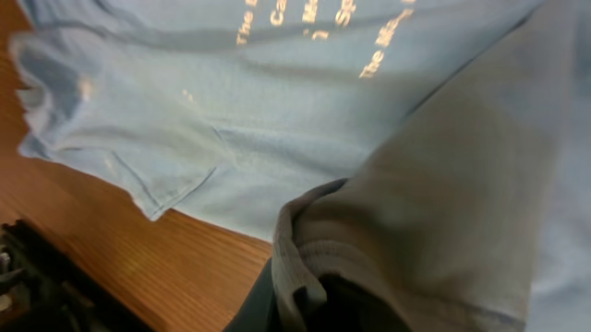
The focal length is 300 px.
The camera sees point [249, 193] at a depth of 21.1 cm.
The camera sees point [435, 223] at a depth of 15.0 cm.
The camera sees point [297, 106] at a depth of 17.3 cm.
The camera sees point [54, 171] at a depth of 32.1 cm.
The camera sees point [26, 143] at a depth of 29.3 cm.
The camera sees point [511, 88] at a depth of 13.6 cm.
